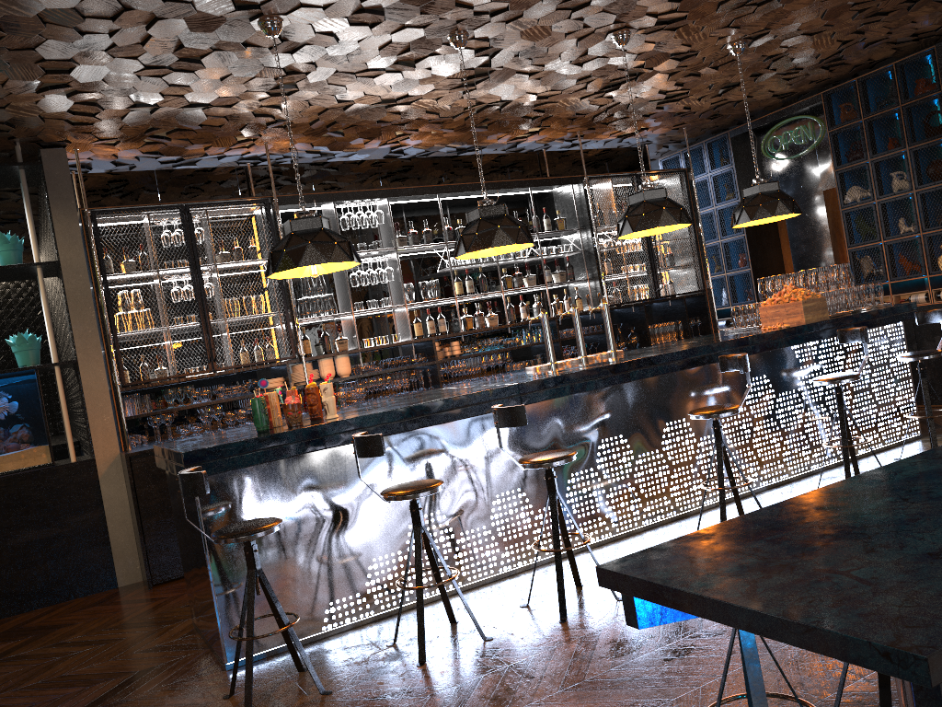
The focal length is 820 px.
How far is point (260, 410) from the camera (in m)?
4.510
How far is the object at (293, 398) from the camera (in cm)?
490.1
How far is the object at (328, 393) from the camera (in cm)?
475.3
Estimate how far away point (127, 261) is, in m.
7.012
